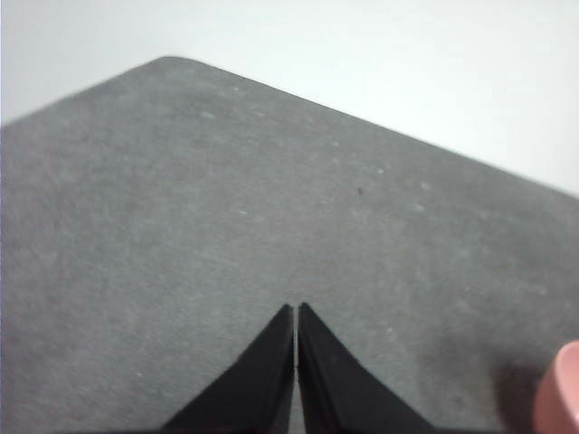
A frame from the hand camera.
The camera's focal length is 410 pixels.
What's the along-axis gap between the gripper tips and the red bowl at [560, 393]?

The red bowl at [560, 393] is 7.9 centimetres ahead.

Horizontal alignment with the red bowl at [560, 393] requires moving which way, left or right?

For the red bowl at [560, 393], it's right.

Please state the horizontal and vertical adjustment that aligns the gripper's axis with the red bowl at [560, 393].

Move the gripper 14.9 centimetres right and 10.5 centimetres down.

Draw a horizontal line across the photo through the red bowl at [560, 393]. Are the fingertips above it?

Yes.

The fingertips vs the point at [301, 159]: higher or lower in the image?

In the image, the fingertips appear lower than the point at [301, 159].

